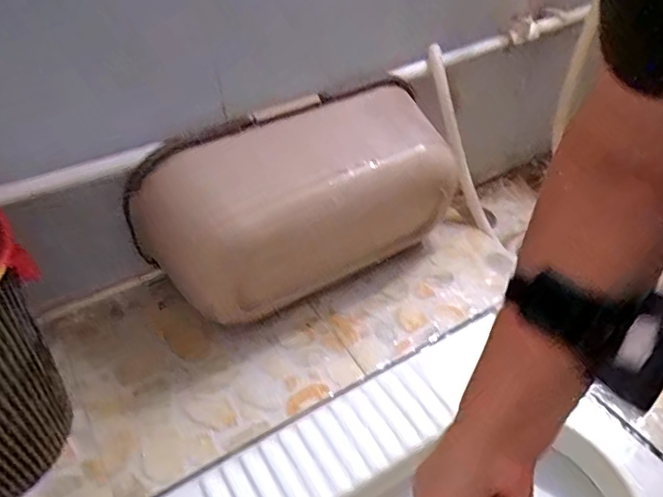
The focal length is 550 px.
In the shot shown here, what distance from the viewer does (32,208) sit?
2.007ft

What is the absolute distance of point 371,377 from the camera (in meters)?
0.654

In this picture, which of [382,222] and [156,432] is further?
[382,222]

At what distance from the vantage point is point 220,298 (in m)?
0.615

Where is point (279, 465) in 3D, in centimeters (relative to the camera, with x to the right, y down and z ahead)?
(-5.5, 22.6, 57.3)

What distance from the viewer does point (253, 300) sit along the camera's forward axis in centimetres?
64.7

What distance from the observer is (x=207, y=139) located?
659mm

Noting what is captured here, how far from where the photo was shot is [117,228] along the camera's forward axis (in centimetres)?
70.0

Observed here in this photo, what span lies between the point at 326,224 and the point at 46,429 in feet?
1.189

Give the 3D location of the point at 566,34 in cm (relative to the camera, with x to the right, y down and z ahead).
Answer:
(43.6, -39.7, 101.9)

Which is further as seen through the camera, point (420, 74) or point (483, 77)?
point (483, 77)

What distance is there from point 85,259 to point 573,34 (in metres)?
0.928

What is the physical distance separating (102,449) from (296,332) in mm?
256

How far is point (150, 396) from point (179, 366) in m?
0.048

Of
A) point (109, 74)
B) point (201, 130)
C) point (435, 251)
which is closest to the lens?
point (109, 74)

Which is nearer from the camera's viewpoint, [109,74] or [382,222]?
[109,74]

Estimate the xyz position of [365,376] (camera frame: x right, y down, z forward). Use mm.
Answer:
(41, 152, 657)

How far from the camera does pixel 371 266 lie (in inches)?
29.40

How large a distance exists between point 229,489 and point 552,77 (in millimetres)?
923

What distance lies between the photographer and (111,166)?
619mm

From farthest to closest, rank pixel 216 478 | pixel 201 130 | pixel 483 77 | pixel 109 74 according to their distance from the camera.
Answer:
1. pixel 483 77
2. pixel 201 130
3. pixel 216 478
4. pixel 109 74

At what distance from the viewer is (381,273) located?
76.4 cm

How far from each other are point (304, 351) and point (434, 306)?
18.3cm
